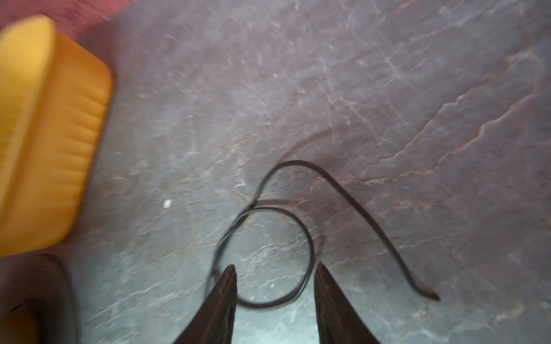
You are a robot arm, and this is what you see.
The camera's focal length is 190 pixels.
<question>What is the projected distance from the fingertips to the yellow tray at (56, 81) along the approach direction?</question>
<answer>5.8 in</answer>
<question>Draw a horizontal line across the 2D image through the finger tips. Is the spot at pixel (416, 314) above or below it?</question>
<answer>Below</answer>
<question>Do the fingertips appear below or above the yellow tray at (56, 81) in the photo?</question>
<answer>Below</answer>
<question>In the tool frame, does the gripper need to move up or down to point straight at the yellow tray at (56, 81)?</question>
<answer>Up</answer>
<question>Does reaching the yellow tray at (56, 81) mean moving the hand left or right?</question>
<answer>Left</answer>
